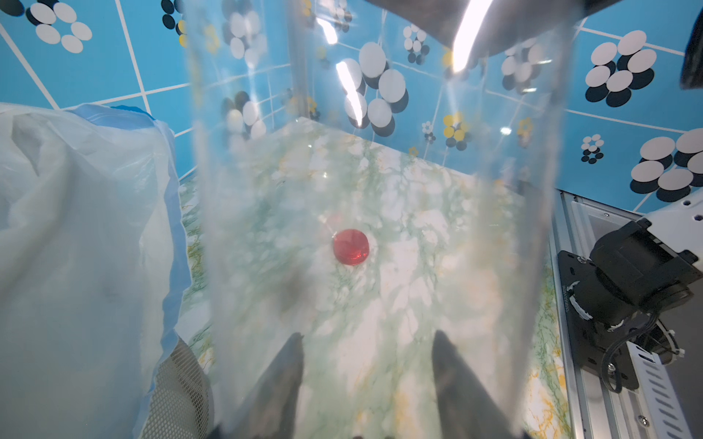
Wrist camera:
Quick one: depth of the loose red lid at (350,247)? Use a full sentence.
The z-distance from the camera to the loose red lid at (350,247) is 431 mm.
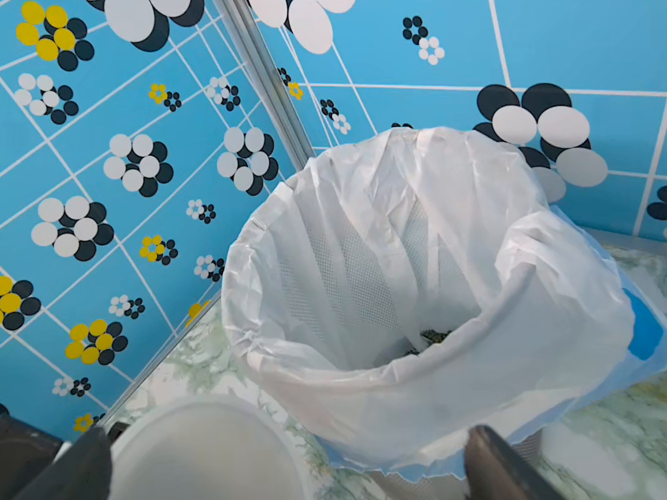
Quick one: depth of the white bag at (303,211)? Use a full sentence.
The z-distance from the camera to the white bag at (303,211) is 399 mm.
